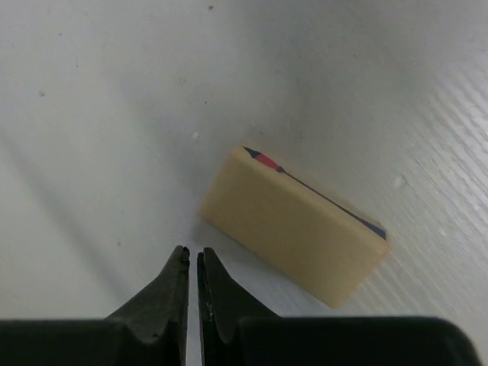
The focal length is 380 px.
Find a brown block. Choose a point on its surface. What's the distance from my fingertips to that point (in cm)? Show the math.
Where the fingertips would meet: pixel (192, 255), depth ≈ 14.9 cm
Brown block: pixel (321, 242), depth ≈ 12.0 cm
Ahead = object depth − fingertip depth = 12.0 − 14.9 = -2.9 cm
Right of the fingertips ≈ 4.2 cm
Down from the fingertips ≈ -0.9 cm
Total distance = √(ahead² + right² + down²) = √((-2.9)² + 4.2² + (-0.9)²) = 5.2 cm
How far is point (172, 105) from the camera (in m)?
0.14
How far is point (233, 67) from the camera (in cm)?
13.1
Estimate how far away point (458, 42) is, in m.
0.10
